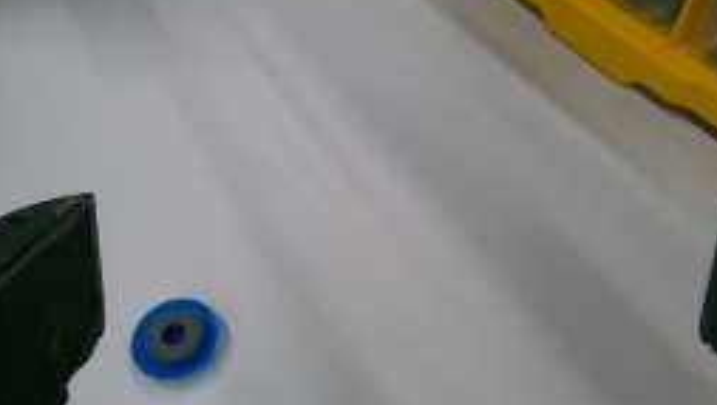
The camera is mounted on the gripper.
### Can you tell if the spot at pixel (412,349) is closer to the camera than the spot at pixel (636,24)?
yes

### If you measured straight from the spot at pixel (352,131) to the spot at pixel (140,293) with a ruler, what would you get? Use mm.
roughly 111 mm

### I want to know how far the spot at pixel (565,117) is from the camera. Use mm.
roughly 272 mm

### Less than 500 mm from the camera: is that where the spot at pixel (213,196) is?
yes

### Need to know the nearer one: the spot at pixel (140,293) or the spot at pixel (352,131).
the spot at pixel (140,293)

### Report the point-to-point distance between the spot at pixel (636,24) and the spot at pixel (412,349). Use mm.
roughly 179 mm

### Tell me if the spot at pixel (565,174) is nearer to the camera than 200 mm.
no

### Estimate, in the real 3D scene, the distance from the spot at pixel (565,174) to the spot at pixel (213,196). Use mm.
roughly 143 mm

